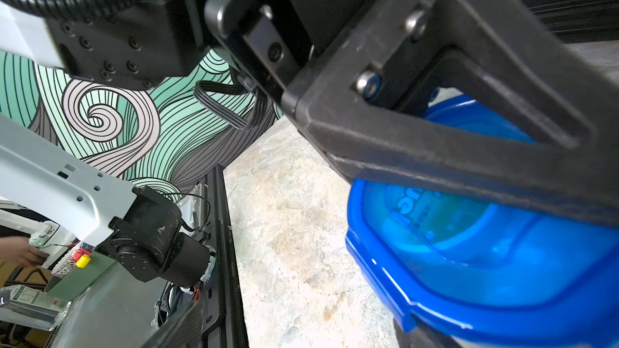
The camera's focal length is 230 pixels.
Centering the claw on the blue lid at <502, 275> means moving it 5.8 cm to the right and 3.7 cm up.
